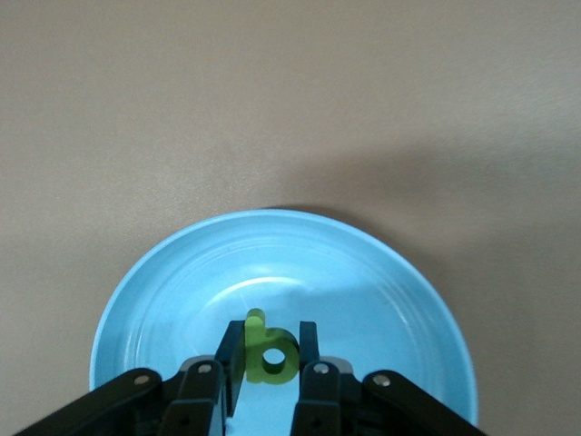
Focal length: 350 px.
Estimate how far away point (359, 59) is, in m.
0.184
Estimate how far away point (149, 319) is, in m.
0.200
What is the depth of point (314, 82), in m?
0.187
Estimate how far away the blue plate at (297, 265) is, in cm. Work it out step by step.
Physical size ≈ 17.0 cm
Edges: (114, 292), (456, 324)
Size in the image = √((456 - 114)² + (324 - 292)²) = 343 px
Depth = focal length × physical size / size in the image = 350 × 17.0 / 343 = 17.3 cm
